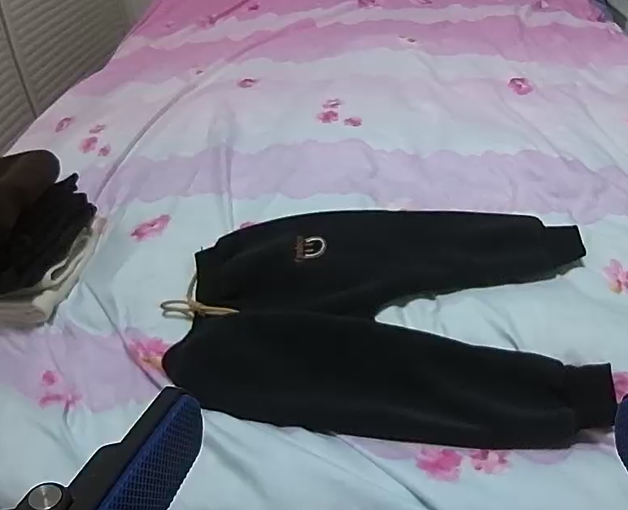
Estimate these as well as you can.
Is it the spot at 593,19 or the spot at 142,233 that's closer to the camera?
In the depth comparison of the spot at 593,19 and the spot at 142,233, the closer one is the spot at 142,233.
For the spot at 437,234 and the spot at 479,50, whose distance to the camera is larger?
From the camera's viewpoint, the farther of the spot at 437,234 and the spot at 479,50 is the spot at 479,50.
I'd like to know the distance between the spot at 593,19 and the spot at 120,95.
As the crow flies, the spot at 593,19 to the spot at 120,95 is 130.5 cm.
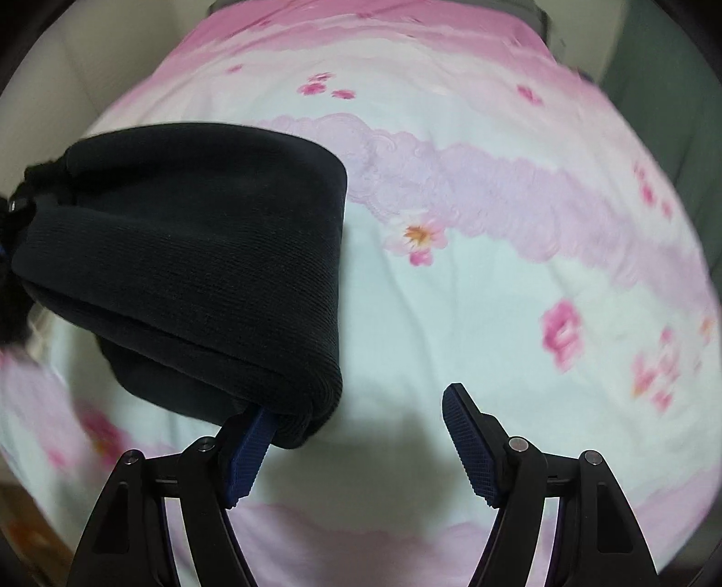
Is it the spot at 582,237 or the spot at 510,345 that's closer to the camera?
In the depth comparison of the spot at 582,237 and the spot at 510,345, the closer one is the spot at 510,345.
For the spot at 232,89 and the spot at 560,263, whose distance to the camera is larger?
From the camera's viewpoint, the farther of the spot at 232,89 and the spot at 560,263 is the spot at 232,89.
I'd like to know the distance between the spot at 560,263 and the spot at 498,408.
As the crow flies, the spot at 560,263 to the spot at 498,408 is 16.7 cm.
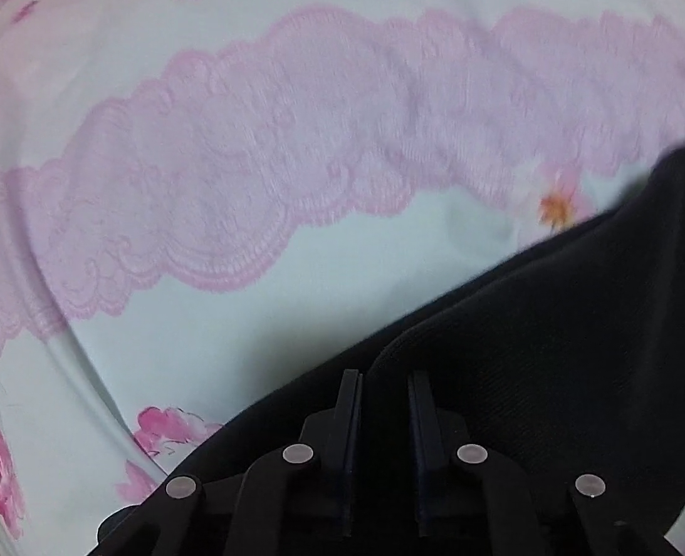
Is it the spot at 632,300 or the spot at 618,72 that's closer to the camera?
In the depth comparison of the spot at 632,300 and the spot at 618,72, the closer one is the spot at 632,300.
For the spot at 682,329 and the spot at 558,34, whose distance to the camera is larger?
From the camera's viewpoint, the farther of the spot at 682,329 and the spot at 558,34 is the spot at 558,34.
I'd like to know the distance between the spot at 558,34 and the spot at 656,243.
As the crow flies, the spot at 558,34 to the spot at 656,243 is 15.6 cm.
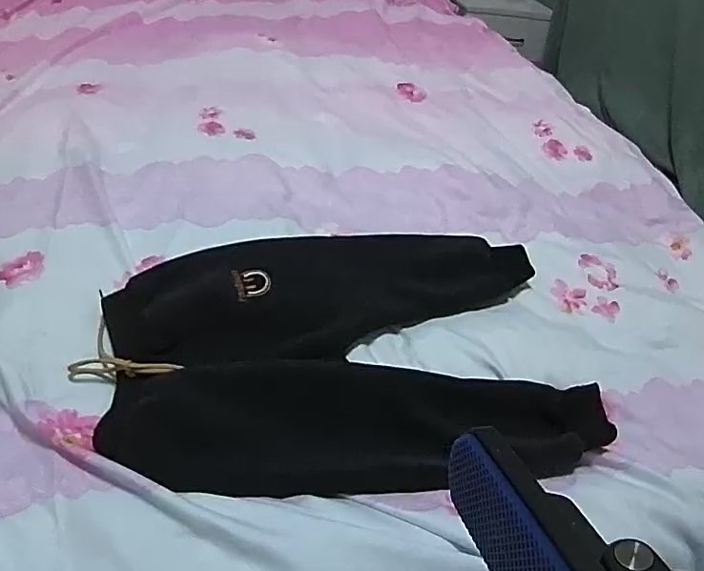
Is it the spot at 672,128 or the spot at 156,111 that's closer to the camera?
In the depth comparison of the spot at 672,128 and the spot at 156,111, the closer one is the spot at 156,111.
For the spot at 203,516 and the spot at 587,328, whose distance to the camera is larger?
From the camera's viewpoint, the farther of the spot at 203,516 and the spot at 587,328 is the spot at 587,328.
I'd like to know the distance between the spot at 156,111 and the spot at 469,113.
As the crow flies, the spot at 156,111 to the spot at 469,113 is 53.5 cm.
